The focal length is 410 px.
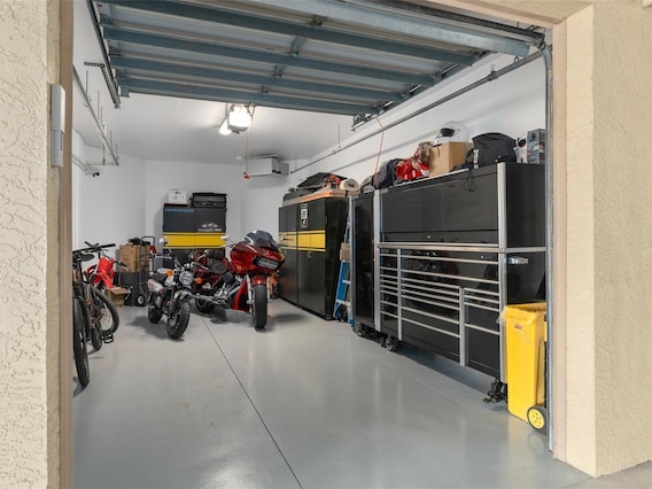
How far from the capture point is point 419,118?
4.61 meters

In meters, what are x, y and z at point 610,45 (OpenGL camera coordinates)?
(1.27, 0.89, -1.84)

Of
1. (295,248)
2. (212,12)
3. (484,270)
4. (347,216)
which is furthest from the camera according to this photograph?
(295,248)

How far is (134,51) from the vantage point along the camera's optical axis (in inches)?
105

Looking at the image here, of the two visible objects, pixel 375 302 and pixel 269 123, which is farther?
pixel 269 123

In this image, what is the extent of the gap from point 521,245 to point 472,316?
604 mm

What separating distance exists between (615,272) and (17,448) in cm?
225

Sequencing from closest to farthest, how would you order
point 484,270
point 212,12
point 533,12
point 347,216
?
point 533,12 → point 212,12 → point 484,270 → point 347,216

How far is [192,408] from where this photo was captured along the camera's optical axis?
2614 mm

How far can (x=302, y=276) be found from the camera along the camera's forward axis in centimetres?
625

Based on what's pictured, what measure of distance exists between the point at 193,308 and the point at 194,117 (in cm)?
292

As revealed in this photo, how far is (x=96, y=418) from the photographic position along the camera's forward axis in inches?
96.7

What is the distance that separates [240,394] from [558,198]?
2302 mm

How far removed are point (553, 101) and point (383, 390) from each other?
6.89 feet

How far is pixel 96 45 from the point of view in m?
3.34

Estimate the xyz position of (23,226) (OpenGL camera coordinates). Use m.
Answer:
(-0.74, 0.04, -1.00)

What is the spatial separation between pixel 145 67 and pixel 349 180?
3.18m

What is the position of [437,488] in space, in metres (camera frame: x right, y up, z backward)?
(0.48, -1.06, -1.78)

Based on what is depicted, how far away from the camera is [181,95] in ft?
11.2

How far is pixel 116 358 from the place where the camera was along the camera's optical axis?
3718 mm

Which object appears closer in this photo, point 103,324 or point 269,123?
point 103,324

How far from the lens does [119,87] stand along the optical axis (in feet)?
10.8

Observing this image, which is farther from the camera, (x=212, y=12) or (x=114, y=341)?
(x=114, y=341)
